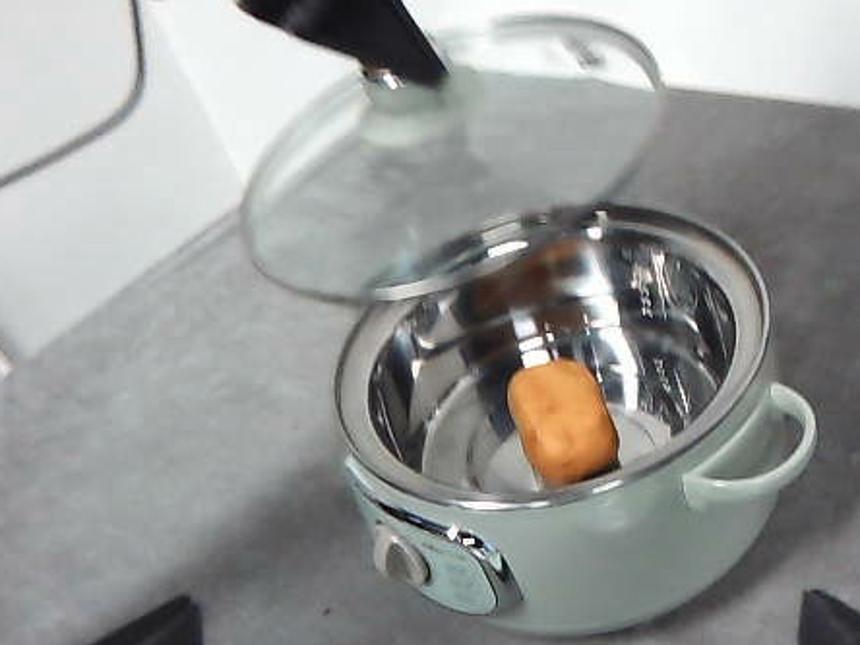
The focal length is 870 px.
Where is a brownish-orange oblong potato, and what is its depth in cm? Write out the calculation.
Location: (554, 399)
Edges: (520, 435), (604, 405)
Apparent size = √((604 − 520)² + (435 − 405)²) = 89 px
True size ≈ 5.0 cm
Depth = focal length × true size ÷ apparent size = 870 × 5.0 ÷ 89 = 48.9 cm
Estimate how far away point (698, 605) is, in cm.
48.8
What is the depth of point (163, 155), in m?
1.51
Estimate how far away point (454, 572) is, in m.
0.44
